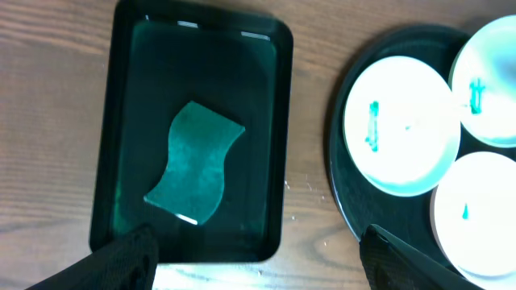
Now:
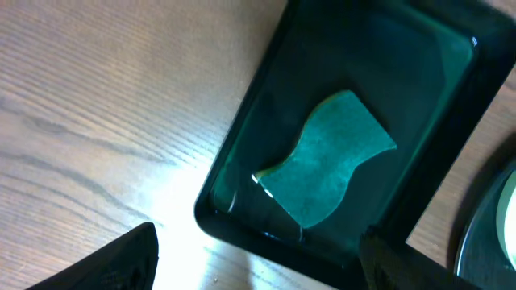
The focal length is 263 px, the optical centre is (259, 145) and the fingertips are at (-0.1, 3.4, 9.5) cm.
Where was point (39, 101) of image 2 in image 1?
out of view
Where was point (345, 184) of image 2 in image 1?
[220, 173]
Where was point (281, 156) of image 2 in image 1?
[162, 173]
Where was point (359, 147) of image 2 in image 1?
[216, 140]
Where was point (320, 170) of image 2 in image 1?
[193, 170]
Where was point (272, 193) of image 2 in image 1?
[161, 205]
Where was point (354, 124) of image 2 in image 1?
[205, 124]
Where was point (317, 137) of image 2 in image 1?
[179, 145]
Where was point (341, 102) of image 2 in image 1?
[188, 112]
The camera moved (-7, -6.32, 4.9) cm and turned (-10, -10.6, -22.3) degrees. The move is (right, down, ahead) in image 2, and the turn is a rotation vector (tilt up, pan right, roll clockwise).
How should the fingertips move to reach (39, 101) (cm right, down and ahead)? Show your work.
Same point in image 1: out of view, so can't triangulate
Depth by eye ~ 24.4 cm
Right of the camera ~ -20.8 cm
Down from the camera ~ -4.2 cm
Offset = (right, down, depth) - fingertips = (-20.8, -4.2, 24.4) - (-0.1, 3.4, 9.5) = (-20.7, -7.6, 14.9) cm
Between the fingers? no
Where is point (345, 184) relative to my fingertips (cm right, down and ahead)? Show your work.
Same point in image 1: (220, 173)
Lens distortion: small
With the camera's turn undone = (220, 173) rotated by (10, 10.6, 22.3) degrees = (269, 121)
Disparity in x = 269 - 345 = -76 px
Pixels from centre = 269 - 259 = 10 px
Depth = (focal length * move right - pixels from centre * move ahead) / disparity = (263 * (-7) - 10 * 4.9) / (-76) = (-1841 - 49) / (-76) = -1890 / (-76) = 24.9 cm
Right of the camera = (x - centre x) * depth / focal length = (345 - 259) * 24.9 / 263 = 8.1 cm
Down from the camera = (y - centre y) * depth / focal length = (184 - 145) * 24.9 / 263 = 3.7 cm
Offset = (right, down, depth) - fingertips = (8.1, 3.7, 24.9) - (-0.1, 3.4, 9.5) = (8.2, 0.3, 15.4) cm
Between the fingers? no
